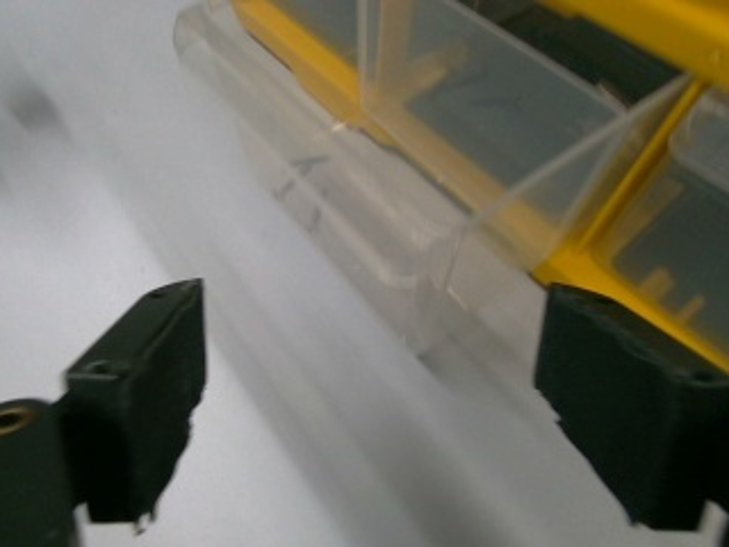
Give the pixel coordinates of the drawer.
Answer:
[377,215]

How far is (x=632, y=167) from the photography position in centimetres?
16.3

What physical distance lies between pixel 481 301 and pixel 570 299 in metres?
0.121

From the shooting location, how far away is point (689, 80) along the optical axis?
13.6 cm

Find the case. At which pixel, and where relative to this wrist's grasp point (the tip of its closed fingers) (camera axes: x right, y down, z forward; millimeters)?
[707, 44], offset (85, -63, 17)

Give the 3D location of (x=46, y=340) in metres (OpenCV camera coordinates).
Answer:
(-0.139, 0.030, 0.205)

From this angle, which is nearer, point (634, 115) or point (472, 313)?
point (634, 115)

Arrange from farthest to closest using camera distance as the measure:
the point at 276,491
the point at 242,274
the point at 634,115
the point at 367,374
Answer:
the point at 242,274 > the point at 367,374 > the point at 276,491 > the point at 634,115

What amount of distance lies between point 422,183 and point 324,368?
10.9cm

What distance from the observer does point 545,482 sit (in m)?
0.186

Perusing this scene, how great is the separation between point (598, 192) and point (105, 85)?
27.7cm

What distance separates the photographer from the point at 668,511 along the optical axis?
0.074 metres

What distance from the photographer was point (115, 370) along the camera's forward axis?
0.063 meters

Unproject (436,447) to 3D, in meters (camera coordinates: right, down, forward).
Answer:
(0.027, 0.066, 0.190)

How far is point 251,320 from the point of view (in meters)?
0.214

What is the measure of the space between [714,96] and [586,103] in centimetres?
2.9

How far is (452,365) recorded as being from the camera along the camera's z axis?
20.7 cm

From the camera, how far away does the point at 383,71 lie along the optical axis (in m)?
0.218

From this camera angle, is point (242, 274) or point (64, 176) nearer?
point (242, 274)
